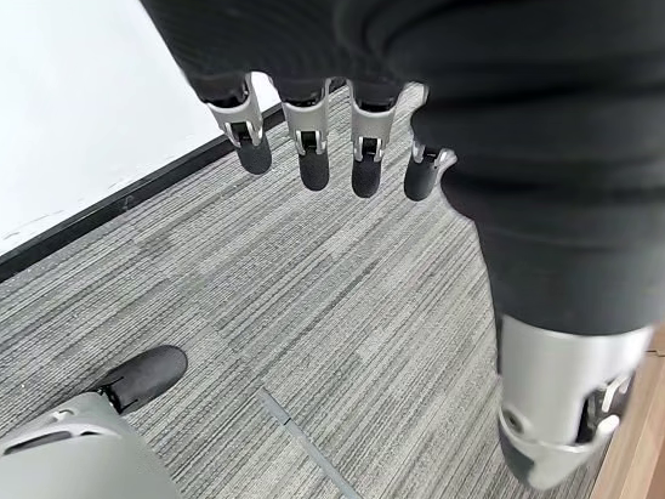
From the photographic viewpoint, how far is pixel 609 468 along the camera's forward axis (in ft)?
3.055

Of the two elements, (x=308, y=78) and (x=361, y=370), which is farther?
(x=361, y=370)

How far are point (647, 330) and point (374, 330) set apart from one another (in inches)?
27.16

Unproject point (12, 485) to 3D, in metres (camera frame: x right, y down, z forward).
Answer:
(-0.107, 0.079, 0.122)

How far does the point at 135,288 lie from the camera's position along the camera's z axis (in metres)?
0.585

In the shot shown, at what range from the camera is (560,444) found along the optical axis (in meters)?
0.072

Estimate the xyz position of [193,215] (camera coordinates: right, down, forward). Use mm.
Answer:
(-233, -56, 652)

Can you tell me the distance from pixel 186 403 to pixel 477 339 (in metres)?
0.627

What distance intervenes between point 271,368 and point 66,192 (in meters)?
0.405

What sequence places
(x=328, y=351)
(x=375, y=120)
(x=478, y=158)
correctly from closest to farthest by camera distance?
(x=478, y=158)
(x=375, y=120)
(x=328, y=351)

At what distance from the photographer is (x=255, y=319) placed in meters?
0.642

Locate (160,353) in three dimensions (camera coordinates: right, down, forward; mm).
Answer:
(-257, 157, 566)

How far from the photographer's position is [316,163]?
182 mm

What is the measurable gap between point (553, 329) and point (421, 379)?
748 mm

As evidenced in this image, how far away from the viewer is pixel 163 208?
0.635m

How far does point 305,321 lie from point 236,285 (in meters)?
0.137

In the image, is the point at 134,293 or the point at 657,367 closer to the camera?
the point at 134,293

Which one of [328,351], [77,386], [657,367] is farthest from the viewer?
[657,367]

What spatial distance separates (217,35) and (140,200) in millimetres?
620

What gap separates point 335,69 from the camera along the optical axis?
3.03 inches

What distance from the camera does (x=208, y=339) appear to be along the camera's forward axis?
60.3cm

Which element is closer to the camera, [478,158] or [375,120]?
[478,158]

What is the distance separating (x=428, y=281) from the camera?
2.738ft
